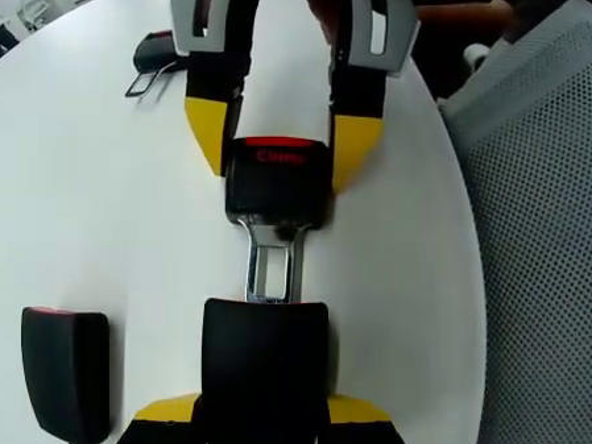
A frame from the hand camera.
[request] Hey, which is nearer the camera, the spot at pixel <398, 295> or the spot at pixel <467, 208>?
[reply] spot at pixel <398, 295>
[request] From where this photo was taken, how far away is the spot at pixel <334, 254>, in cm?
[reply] 14.3
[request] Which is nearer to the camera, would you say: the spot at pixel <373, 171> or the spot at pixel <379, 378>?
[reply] spot at pixel <379, 378>
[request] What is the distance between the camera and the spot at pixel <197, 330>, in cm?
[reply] 12.4
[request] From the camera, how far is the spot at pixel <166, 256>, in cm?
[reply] 13.7
